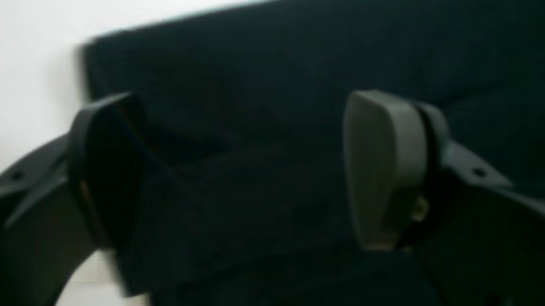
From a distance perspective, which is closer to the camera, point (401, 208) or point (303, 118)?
point (401, 208)

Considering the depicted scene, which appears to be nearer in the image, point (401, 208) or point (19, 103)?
point (401, 208)

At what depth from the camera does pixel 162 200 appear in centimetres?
20.6

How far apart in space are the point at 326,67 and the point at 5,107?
18.5 cm

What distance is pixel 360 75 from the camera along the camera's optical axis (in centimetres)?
20.5

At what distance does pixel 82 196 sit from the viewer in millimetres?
77

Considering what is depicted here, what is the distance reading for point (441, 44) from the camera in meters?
0.206

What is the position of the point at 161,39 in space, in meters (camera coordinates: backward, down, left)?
(-0.197, -0.062, 0.061)

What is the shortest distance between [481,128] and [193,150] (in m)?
0.162

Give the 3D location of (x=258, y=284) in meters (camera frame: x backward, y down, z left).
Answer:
(-0.209, 0.074, 0.008)

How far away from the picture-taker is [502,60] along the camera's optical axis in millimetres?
209

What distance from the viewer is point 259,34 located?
0.650 ft

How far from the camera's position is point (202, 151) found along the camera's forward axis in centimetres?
20.5

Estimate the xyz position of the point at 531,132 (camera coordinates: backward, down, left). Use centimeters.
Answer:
(-21.0, -1.2, -14.4)

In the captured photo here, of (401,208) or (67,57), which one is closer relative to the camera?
(401,208)

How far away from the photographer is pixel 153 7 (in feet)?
0.650

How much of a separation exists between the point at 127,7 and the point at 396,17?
0.149 m

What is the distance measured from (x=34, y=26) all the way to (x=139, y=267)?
151 millimetres

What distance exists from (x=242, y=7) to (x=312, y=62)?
0.160 feet

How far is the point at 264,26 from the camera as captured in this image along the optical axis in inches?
7.79

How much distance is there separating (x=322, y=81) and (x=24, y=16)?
0.173 meters
